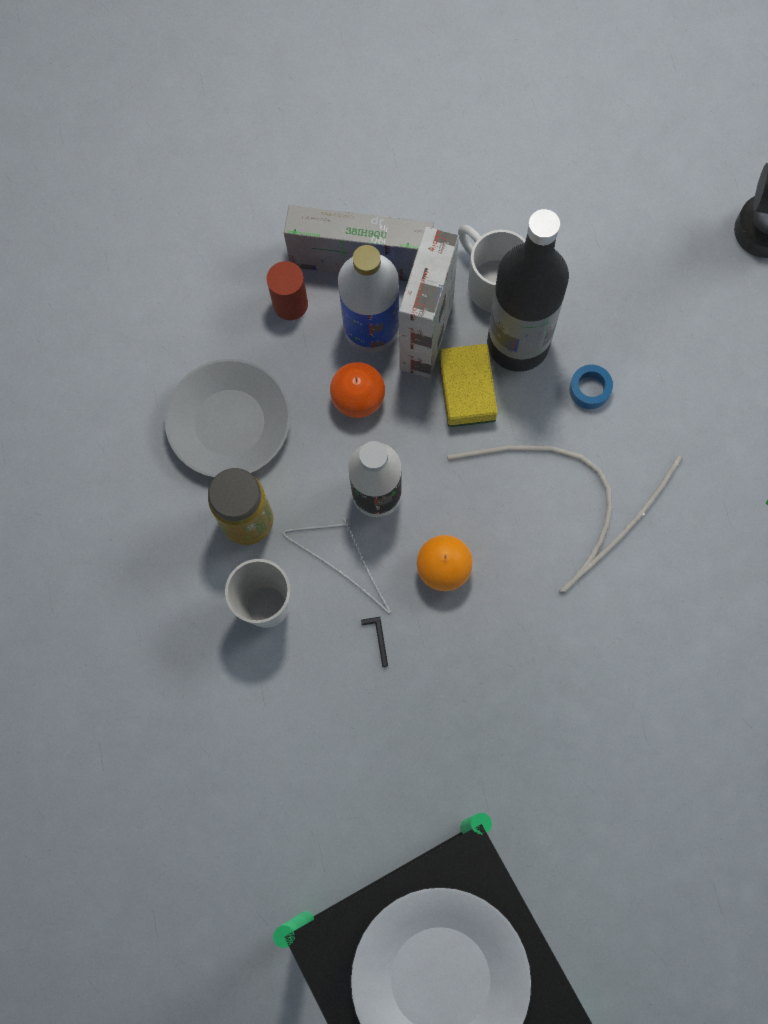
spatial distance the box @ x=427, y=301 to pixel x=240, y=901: 2 feet
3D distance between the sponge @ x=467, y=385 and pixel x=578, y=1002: 2 feet
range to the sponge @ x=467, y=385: 5 feet
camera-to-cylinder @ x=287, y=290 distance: 5 feet
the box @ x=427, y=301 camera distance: 4 feet
